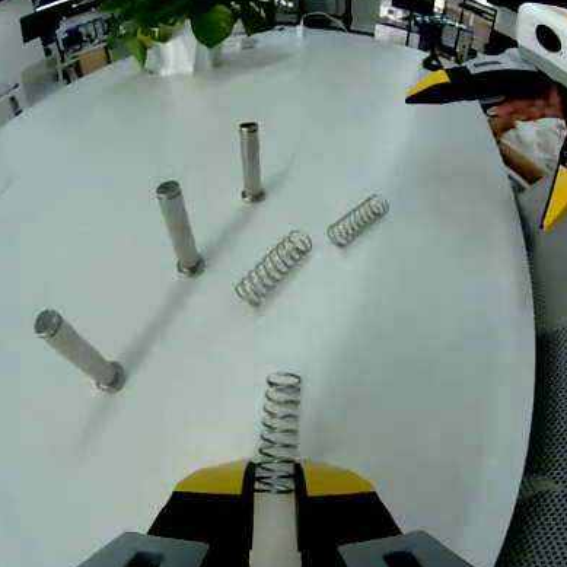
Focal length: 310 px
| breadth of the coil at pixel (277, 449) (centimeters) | 1.6 |
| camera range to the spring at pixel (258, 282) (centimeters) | 16.7 |
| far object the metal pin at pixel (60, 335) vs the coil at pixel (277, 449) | coil |
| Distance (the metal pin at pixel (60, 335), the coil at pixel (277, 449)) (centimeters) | 10.1 |
